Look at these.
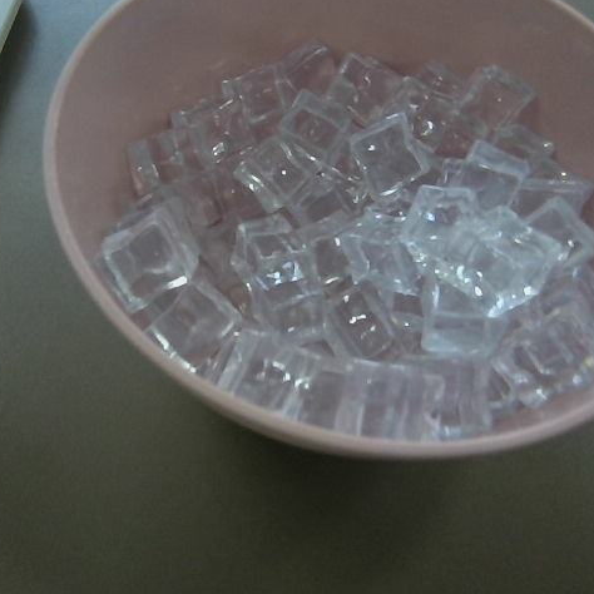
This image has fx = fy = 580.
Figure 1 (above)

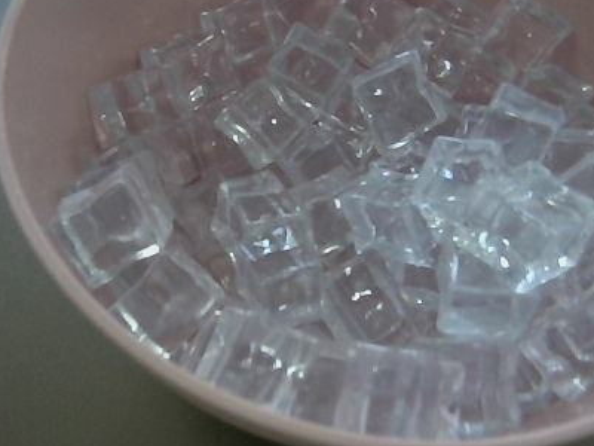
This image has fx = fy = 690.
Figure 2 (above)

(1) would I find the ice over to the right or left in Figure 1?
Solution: right
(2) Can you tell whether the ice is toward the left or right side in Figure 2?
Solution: right
